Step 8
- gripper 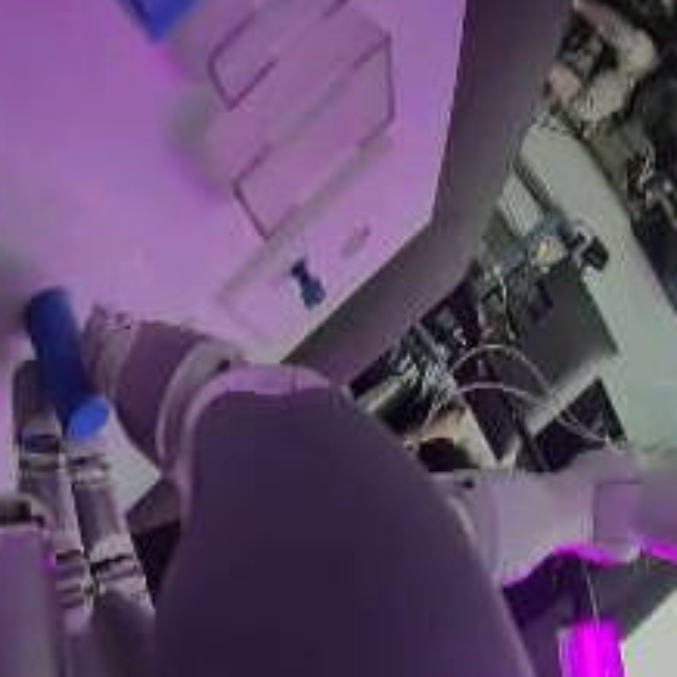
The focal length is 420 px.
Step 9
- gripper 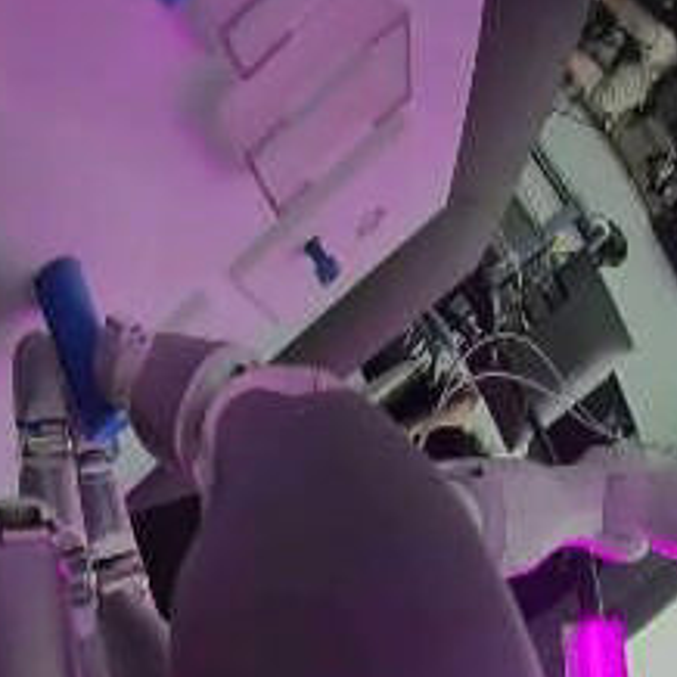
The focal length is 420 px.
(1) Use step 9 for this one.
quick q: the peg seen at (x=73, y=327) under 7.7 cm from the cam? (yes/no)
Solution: No.
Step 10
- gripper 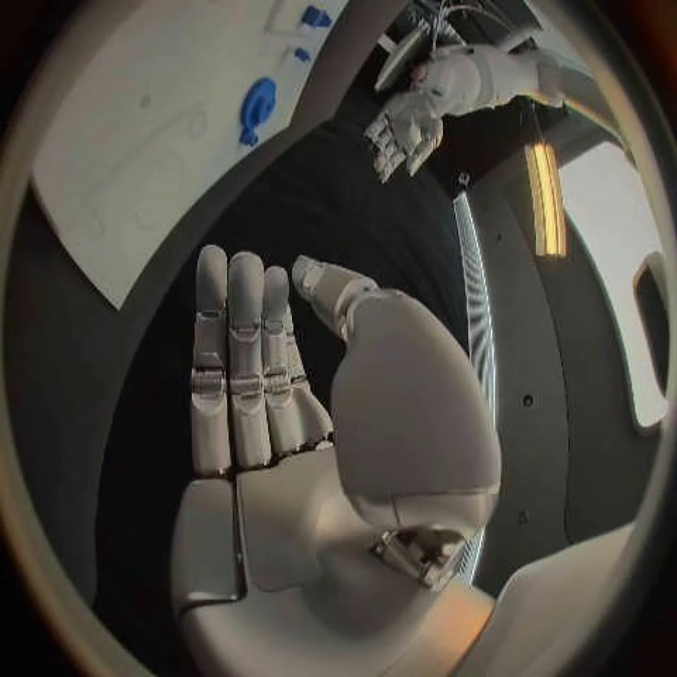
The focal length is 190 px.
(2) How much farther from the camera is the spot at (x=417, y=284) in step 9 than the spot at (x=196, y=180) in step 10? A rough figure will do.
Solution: 38 cm.
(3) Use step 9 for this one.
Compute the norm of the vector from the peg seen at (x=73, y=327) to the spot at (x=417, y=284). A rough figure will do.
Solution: ~47 cm.
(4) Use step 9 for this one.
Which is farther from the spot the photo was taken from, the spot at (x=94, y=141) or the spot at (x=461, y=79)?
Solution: The spot at (x=461, y=79).
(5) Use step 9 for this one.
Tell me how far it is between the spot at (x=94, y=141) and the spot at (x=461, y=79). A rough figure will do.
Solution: ~20 cm.
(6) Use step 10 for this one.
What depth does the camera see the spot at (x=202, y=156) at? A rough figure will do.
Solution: ~14 cm.
